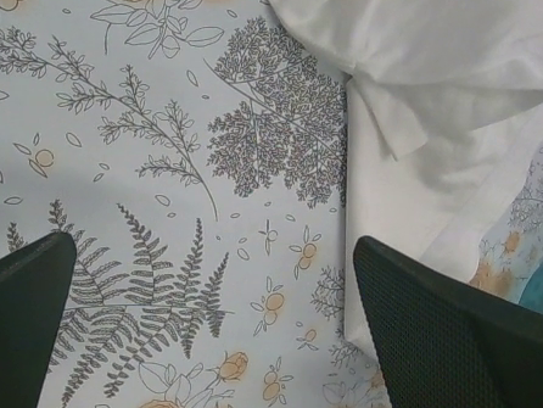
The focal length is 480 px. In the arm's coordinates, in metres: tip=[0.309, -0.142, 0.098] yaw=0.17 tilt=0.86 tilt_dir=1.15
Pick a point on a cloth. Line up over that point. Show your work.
Cloth: at (455, 1)
Where the gripper would land: (115, 197)
Gap right in the image: about 0.144 m
Gap up in the image: about 0.089 m
Image right, in the arm's axes = (cos(yaw), sin(yaw)) = (cos(0.17), sin(0.17)) = (0.986, 0.169)
Image up, in the arm's axes = (-sin(yaw), cos(yaw)) = (-0.169, 0.986)
Move = gap right * image right + gap up * image up = 0.144 * (0.986, 0.169) + 0.089 * (-0.169, 0.986) = (0.127, 0.112) m
Target = tip + move = (0.309, -0.142) + (0.127, 0.112) = (0.436, -0.030) m
Length of the move = sqrt(0.127^2 + 0.112^2) = 0.169 m
Lined up before moving (within 0.02 m)? 0.169 >= 0.02, so no
